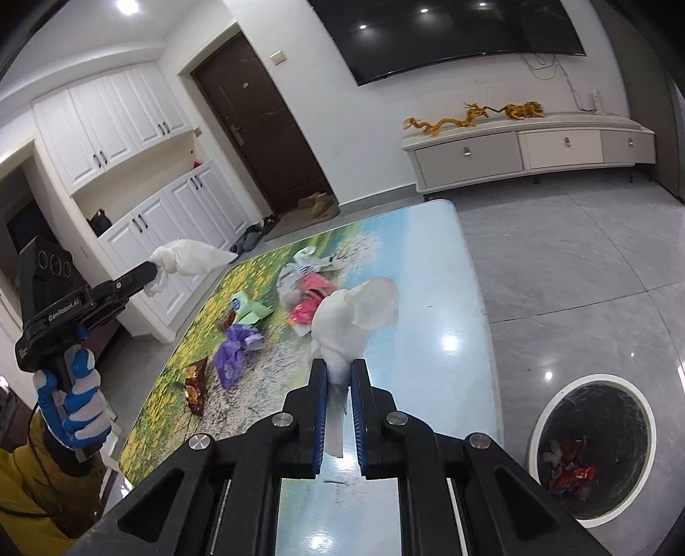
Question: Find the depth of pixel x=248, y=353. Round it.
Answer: About 37 centimeters

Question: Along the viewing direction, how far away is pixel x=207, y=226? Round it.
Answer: About 215 centimeters

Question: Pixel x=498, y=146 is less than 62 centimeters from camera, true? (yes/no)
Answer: No

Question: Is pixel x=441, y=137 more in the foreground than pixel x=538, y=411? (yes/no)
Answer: No

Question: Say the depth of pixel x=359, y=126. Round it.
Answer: About 151 centimeters

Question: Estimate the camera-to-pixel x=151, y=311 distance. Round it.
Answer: About 154 centimeters

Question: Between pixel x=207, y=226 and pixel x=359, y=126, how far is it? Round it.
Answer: About 153 centimeters

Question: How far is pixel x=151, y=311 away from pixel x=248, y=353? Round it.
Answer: About 169 centimeters

